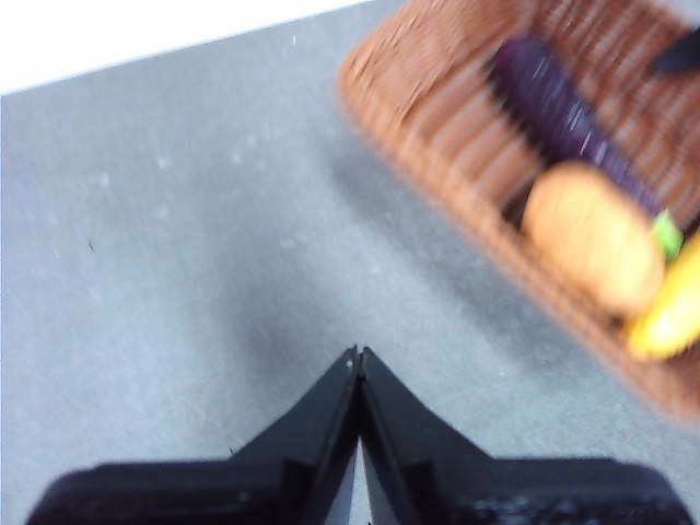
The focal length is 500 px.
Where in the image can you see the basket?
(438, 121)

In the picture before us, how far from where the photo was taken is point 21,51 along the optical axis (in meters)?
0.604

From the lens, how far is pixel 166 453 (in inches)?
15.96

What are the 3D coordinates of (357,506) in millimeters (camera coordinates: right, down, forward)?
(-1, 189, 387)

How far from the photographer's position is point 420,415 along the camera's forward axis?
0.303 feet

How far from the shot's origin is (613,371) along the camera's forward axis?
446 mm

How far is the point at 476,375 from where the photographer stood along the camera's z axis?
443 mm

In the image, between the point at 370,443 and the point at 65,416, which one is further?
the point at 65,416

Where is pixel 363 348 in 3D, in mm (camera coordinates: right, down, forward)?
(5, 78, 456)

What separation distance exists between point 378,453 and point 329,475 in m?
0.010

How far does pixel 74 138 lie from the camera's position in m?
0.596

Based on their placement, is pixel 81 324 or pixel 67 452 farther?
pixel 81 324

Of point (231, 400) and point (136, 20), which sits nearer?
point (231, 400)

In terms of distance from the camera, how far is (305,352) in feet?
1.485

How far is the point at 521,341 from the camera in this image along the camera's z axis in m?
0.461

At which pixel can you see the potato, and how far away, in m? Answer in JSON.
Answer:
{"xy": [591, 234], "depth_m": 0.317}

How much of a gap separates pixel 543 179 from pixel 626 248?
0.076m

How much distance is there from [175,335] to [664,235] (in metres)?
0.403

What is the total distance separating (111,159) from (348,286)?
12.77 inches
